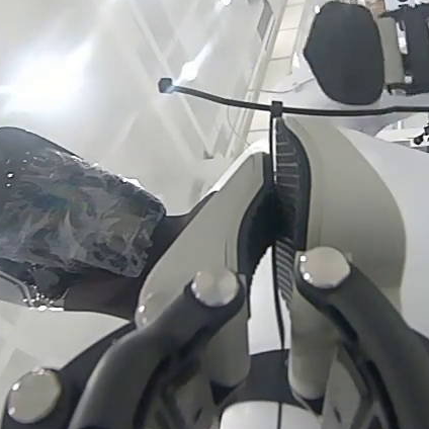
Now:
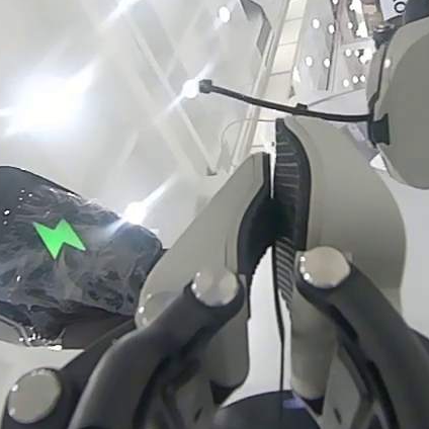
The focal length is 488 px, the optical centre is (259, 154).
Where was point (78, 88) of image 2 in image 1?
[76, 66]
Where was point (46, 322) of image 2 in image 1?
[49, 281]
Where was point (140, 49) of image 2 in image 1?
[140, 29]
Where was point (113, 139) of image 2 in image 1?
[111, 119]
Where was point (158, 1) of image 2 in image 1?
out of view
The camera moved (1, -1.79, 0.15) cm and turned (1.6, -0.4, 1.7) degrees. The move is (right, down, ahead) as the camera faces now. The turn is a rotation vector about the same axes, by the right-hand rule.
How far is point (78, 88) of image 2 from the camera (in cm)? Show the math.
Match in image 1: (76, 66)
Lens distortion: too large to triangulate
Estimated depth ≈ 450.3 cm
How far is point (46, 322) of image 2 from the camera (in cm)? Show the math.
Match in image 1: (49, 281)
Lens distortion: too large to triangulate
Estimated depth ≈ 47.4 cm
